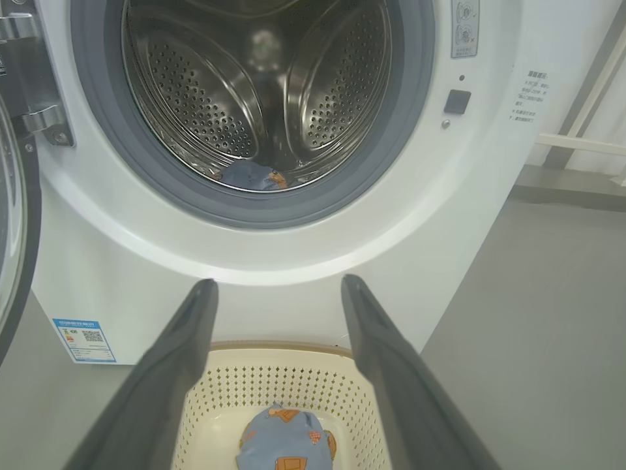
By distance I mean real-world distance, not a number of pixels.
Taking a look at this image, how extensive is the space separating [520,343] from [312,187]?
60.1 cm

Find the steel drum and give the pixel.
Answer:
(262,85)

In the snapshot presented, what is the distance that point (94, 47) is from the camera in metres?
0.270

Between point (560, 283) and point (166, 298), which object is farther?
point (560, 283)

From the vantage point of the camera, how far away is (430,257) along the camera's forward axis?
422mm

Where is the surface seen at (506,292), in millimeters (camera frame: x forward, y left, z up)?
(824, -482, -146)

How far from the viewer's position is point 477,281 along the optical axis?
2.774ft

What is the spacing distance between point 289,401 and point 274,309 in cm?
15.9

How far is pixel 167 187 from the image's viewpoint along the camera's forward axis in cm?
35.0

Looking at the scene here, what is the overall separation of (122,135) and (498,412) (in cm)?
69.3

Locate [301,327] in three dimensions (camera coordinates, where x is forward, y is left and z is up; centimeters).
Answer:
(47.4, 1.7, -13.9)

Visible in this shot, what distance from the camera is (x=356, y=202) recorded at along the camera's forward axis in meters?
0.389

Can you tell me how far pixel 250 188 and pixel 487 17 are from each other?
286 millimetres

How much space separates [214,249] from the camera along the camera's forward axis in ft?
1.313

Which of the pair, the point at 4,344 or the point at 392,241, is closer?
the point at 4,344

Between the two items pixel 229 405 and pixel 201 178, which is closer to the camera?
pixel 201 178

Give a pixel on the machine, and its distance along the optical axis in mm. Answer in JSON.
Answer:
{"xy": [132, 261], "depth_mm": 375}

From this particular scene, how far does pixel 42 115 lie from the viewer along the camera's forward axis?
0.890 feet

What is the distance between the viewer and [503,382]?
59.9 centimetres
